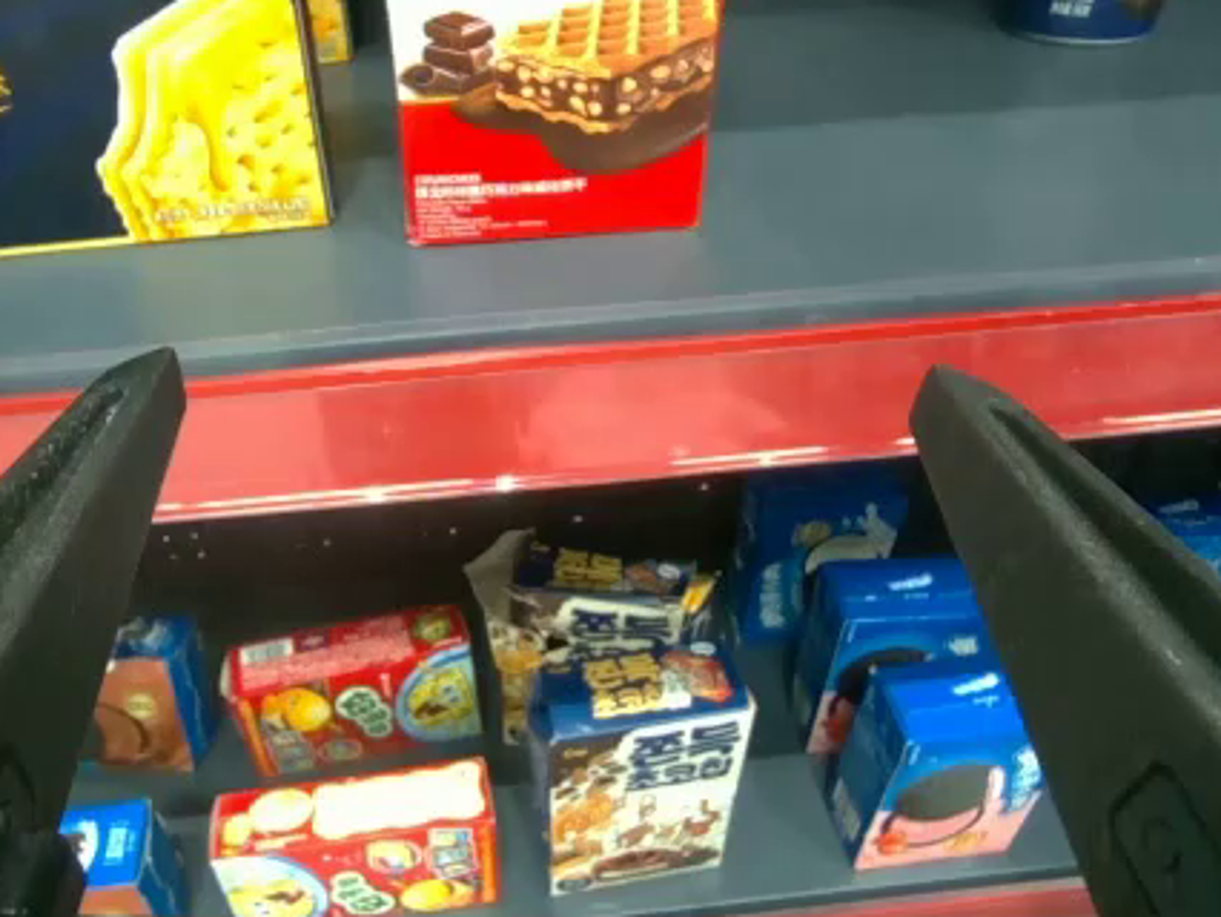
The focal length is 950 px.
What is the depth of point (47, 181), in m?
0.30
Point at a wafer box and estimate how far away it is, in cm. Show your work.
Pixel: (551, 12)
Opposite edges: (399, 80), (715, 80)
Apparent size = 715 - 399 = 316 px
True size ≈ 9.3 cm
Depth = focal length · true size / apparent size = 950 · 9.3 / 316 = 28.0 cm
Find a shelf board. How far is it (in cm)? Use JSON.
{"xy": [967, 170], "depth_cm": 34.6}
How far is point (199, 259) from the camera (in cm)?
30.8
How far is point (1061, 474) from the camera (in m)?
0.10
